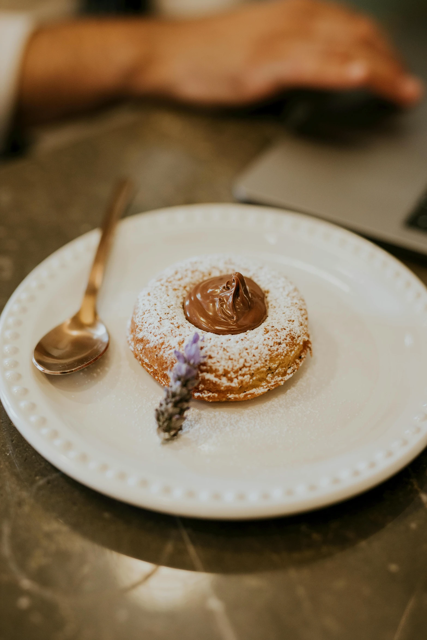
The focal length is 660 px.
Input: Out of the lavender sprig located at (179,390) and the gold spoon located at (86,321), which one is the farther away?
Output: The gold spoon is the farther one.
Input: how far away is the powdered sugar donut located at (221,351) from the camera in this shot
Output: Maybe 28.6 cm.
Input: the powdered sugar donut located at (221,351), width
Output: It measures about 8.1 cm.
